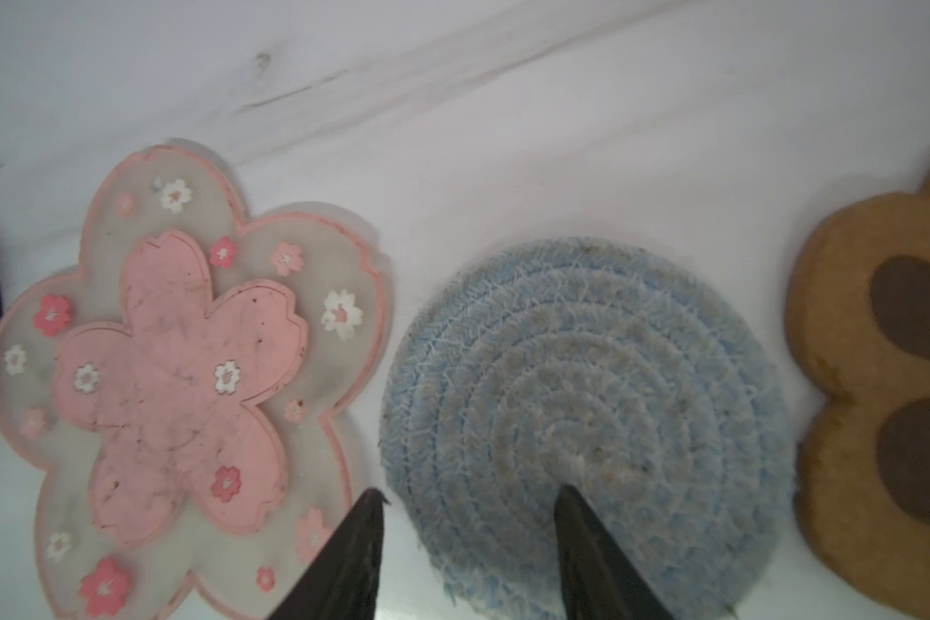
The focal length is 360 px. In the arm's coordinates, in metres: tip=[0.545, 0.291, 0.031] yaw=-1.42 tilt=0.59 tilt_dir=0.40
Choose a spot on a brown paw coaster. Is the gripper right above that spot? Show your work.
Brown paw coaster: pixel (890, 290)
Going straight down, the gripper lands at: (467, 493)
Gap right in the image ≈ 0.107 m
Gap up in the image ≈ 0.053 m
Image right, in the arm's axes = (cos(yaw), sin(yaw)) = (cos(-1.42), sin(-1.42)) = (0.150, -0.989)
Image up, in the arm's axes = (-sin(yaw), cos(yaw)) = (0.989, 0.150)
Move = gap right · image right + gap up · image up = 0.107 · (0.150, -0.989) + 0.053 · (0.989, 0.150) = (0.068, -0.098) m
Target = tip + move = (0.545, 0.291) + (0.068, -0.098) = (0.613, 0.193) m
Length of the move = √(0.068² + (-0.098)²) = 0.119 m
Lined up (within 0.02 m)? 0.119 ≥ 0.02, so no
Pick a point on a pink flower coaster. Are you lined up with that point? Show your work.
Pink flower coaster: pixel (178, 366)
Going straight down, the gripper lands at: (467, 493)
Gap right in the image ≈ -0.101 m
Gap up in the image ≈ 0.034 m
Image right, in the arm's axes = (cos(yaw), sin(yaw)) = (cos(-1.42), sin(-1.42)) = (0.150, -0.989)
Image up, in the arm's axes = (-sin(yaw), cos(yaw)) = (0.989, 0.150)
Move = gap right · image right + gap up · image up = -0.101 · (0.150, -0.989) + 0.034 · (0.989, 0.150) = (0.018, 0.105) m
Target = tip + move = (0.545, 0.291) + (0.018, 0.105) = (0.563, 0.396) m
Length of the move = √(0.018² + 0.105²) = 0.107 m
Lined up (within 0.02 m)? 0.107 ≥ 0.02, so no
